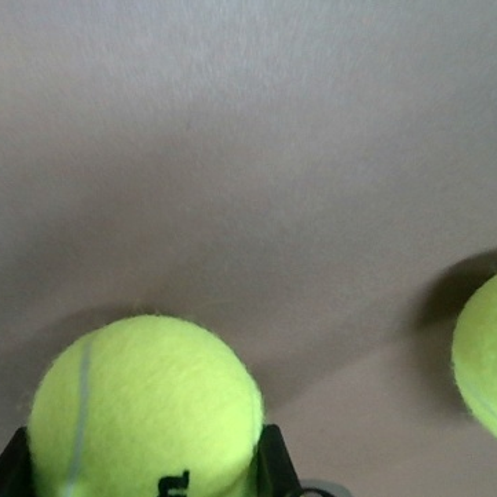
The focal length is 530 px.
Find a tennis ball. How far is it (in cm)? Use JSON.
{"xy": [147, 441], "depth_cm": 12.3}
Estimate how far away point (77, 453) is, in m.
0.127
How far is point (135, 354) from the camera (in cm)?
13.6
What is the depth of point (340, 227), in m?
0.182
